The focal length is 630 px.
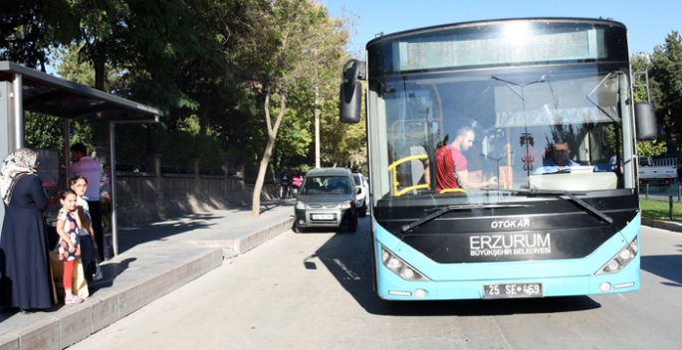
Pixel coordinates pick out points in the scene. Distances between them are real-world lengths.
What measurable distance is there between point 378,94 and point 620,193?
8.45 ft

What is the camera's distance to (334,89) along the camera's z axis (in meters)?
24.3

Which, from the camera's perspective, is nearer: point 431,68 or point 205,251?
point 431,68

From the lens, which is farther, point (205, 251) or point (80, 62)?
point (80, 62)

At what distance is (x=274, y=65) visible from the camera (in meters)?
22.3

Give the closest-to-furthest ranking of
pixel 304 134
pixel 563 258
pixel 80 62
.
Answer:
pixel 563 258 < pixel 80 62 < pixel 304 134

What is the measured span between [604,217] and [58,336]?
5321 mm

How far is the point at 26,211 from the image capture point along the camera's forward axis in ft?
20.8

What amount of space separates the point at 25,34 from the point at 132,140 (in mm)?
6522

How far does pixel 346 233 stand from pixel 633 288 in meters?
12.1

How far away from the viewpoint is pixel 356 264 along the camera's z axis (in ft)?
37.1

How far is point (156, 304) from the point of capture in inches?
328

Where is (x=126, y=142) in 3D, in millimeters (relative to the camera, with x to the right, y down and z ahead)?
(-7176, -1085, 21219)

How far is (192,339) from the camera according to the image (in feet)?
20.9

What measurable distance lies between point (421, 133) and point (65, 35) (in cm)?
866

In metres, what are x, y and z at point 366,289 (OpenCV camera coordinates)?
(0.36, 1.62, 8.91)

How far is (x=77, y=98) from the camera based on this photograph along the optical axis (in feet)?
30.5

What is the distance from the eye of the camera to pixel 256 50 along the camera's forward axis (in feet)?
69.9

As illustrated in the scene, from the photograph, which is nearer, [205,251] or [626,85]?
[626,85]

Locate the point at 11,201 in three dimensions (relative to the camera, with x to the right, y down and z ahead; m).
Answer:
(-3.29, 0.26, 6.31)

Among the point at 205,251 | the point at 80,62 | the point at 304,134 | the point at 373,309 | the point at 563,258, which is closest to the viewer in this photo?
the point at 563,258

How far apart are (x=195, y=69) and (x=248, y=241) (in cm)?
1494

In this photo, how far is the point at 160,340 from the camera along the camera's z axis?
6.38 m
